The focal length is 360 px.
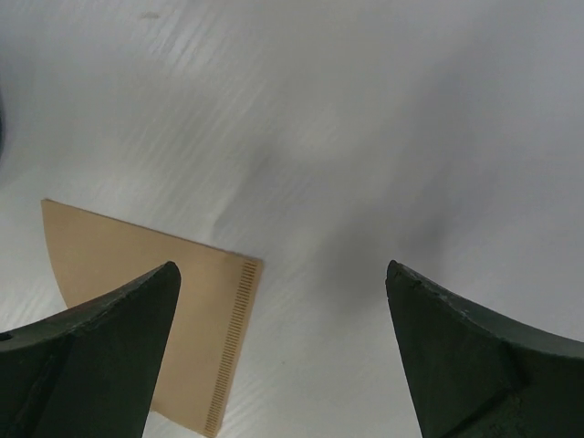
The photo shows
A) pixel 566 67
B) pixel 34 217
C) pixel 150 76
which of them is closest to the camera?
pixel 566 67

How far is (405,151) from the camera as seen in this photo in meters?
0.144

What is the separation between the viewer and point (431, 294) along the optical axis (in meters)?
0.108

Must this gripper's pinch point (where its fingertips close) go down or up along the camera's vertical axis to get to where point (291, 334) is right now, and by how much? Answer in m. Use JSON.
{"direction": "down", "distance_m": 0.035}

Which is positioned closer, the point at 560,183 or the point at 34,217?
the point at 560,183

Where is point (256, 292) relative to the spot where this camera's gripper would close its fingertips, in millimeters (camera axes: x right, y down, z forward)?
(-13, 14, 24)

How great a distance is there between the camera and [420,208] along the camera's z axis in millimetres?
150

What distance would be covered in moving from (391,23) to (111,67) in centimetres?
11.9

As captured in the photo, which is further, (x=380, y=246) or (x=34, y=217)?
(x=34, y=217)

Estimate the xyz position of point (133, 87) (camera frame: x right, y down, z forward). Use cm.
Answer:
(-7.0, -6.0, 15.7)

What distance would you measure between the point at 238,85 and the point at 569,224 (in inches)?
5.73

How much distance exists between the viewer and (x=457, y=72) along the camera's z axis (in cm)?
13.4

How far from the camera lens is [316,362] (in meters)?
0.179

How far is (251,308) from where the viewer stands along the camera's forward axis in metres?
0.177

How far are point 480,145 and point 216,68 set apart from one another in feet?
0.364

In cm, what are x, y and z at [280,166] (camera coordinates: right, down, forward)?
(-0.5, -2.4, 15.5)

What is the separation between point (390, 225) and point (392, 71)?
0.204 feet

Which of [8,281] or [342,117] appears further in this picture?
[8,281]

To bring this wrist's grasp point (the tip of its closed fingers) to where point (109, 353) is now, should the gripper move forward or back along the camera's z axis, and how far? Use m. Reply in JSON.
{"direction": "back", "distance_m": 0.061}

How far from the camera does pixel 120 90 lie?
158mm

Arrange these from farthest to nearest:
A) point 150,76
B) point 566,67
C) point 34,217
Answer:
point 34,217, point 150,76, point 566,67

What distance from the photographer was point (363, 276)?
16.2 cm

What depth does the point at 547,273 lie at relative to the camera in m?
0.148

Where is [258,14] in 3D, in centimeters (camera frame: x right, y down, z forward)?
(-1.3, -8.2, 14.0)

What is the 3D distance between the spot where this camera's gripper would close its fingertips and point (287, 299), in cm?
2.8

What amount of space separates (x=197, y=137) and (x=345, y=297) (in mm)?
99

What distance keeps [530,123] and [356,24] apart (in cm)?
7.6
